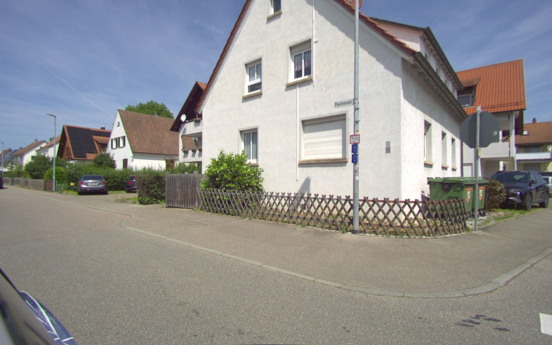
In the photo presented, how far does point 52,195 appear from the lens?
22.1 metres

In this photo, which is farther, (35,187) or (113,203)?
(35,187)

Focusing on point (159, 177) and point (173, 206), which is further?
point (159, 177)

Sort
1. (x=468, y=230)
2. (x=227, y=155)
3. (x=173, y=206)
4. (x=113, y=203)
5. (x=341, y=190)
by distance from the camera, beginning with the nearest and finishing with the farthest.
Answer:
(x=468, y=230) → (x=341, y=190) → (x=173, y=206) → (x=227, y=155) → (x=113, y=203)

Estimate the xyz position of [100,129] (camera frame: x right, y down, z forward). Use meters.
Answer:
(-31.25, -7.45, 52.46)

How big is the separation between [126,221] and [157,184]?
4.55m

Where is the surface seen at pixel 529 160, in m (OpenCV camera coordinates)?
(37.65, -1.51, 41.89)

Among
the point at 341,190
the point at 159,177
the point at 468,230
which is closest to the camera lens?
the point at 468,230

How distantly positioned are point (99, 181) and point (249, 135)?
48.8 ft

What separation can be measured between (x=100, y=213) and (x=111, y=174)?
53.1 feet

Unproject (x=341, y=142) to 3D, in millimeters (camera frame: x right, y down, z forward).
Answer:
(2195, -904, 9055)

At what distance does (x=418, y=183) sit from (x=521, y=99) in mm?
19803

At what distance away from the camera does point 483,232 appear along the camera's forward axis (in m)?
7.11

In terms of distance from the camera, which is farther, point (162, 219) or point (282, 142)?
point (282, 142)

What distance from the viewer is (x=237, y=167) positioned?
32.3 ft

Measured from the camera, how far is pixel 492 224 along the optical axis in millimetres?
8246

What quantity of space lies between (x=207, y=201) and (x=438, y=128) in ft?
30.5

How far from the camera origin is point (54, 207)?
13.9 m

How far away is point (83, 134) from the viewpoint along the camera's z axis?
4874cm

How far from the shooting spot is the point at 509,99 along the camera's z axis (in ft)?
72.2

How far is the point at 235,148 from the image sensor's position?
12.1 m

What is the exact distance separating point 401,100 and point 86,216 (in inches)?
449

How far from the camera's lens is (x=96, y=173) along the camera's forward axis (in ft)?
82.4
